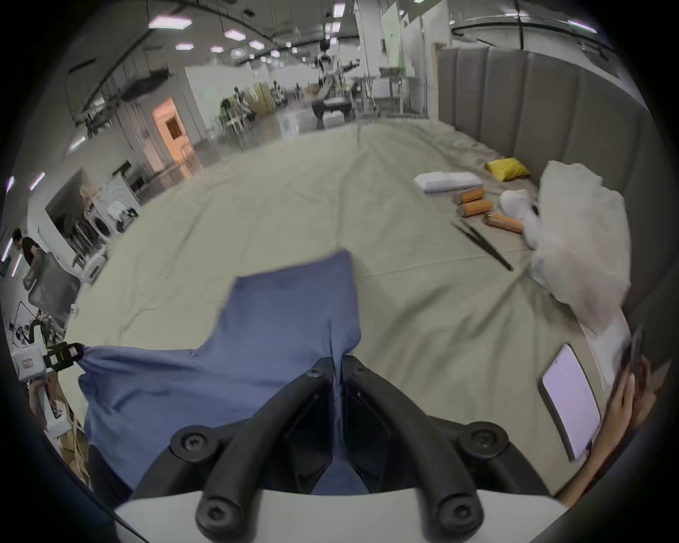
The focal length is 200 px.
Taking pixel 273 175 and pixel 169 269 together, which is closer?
pixel 169 269

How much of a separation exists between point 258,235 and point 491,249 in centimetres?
37.0

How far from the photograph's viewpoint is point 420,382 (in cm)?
16.3

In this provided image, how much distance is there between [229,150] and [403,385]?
4.448 metres

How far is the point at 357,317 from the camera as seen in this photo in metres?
0.206

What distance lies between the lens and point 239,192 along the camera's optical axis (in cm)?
45.7

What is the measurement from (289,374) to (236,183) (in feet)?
1.799

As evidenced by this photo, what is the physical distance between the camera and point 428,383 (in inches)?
6.35

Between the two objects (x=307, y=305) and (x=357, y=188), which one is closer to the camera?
(x=307, y=305)

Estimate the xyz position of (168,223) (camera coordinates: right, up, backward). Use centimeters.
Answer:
(-53.6, 15.3, -47.0)

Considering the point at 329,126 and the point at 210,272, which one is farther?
the point at 329,126

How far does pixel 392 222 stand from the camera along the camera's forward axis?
11.46 inches

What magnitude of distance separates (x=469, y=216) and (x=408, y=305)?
0.198m

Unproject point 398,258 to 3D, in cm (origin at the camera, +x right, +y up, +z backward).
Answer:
(7.5, 1.8, -25.1)

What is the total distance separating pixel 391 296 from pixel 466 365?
113mm

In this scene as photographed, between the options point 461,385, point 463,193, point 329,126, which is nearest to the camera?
point 461,385

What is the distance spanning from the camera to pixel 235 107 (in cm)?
393.1

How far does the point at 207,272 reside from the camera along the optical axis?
0.974 feet

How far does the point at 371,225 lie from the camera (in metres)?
0.294

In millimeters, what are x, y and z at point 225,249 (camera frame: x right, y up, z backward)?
(-205, 41, -324)

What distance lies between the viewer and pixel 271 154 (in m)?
0.604

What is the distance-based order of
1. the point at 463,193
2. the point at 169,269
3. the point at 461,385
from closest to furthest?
the point at 461,385, the point at 463,193, the point at 169,269

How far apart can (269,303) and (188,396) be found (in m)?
0.156
